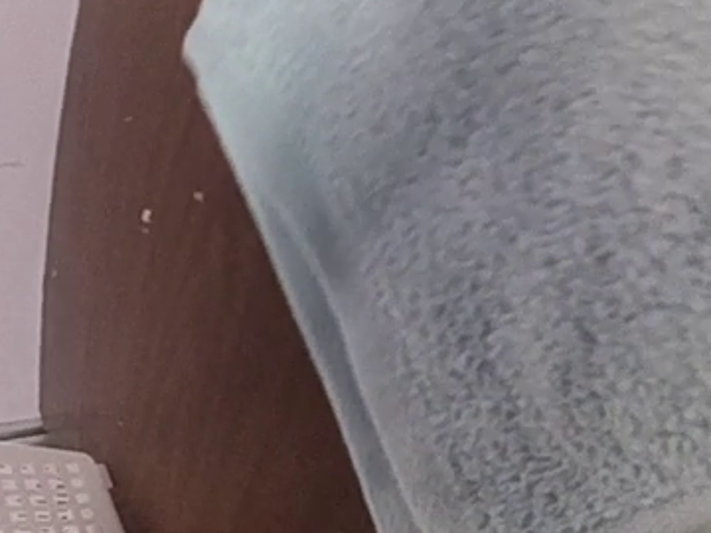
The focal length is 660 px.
Prompt: Determine whether the spot at pixel 137,338 or the spot at pixel 48,30 is closer to the camera. Reply in plain English.
Response: Of the two, the spot at pixel 137,338 and the spot at pixel 48,30, the one nearest the camera is the spot at pixel 137,338.

Prompt: Between the spot at pixel 672,42 and the spot at pixel 81,441, which is nearer the lens? Reply in plain English.
Response: Comparing how far the spot at pixel 81,441 and the spot at pixel 672,42 are from the camera, the nearer is the spot at pixel 672,42.

Prompt: How much further from the lens than the spot at pixel 706,105 is the spot at pixel 204,226? Answer in cm. Reply in plain English.
Response: Taking the spot at pixel 706,105 as the reference, the spot at pixel 204,226 is farther away by 13.8 centimetres.

Prompt: I want to know how far the spot at pixel 109,356 is from the camera. Answer in cm. Reply in plain English.
Response: The distance between the camera and the spot at pixel 109,356 comes out to 33.3 centimetres.

